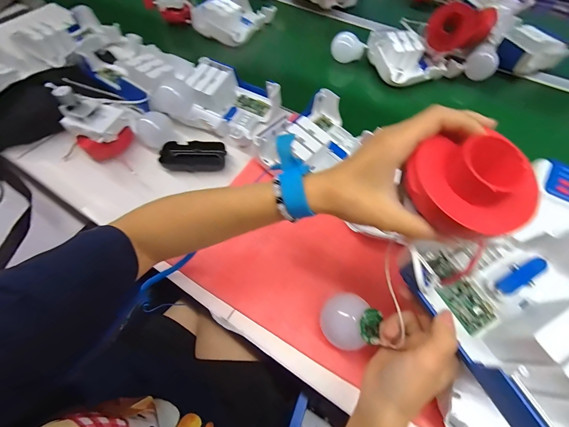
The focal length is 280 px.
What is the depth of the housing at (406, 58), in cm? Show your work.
Opposite edges: (368, 60), (443, 60)
True span ≈ 16.8 cm
Span in the image = 443 - 368 = 75 px
Depth = focal length · true span / span in the image = 280 · 16.8 / 75 = 62.7 cm
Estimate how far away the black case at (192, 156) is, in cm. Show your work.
Opposite edges: (159, 156), (225, 156)
True span ≈ 11.7 cm
Span in the image = 225 - 159 = 66 px
Depth = focal length · true span / span in the image = 280 · 11.7 / 66 = 49.6 cm
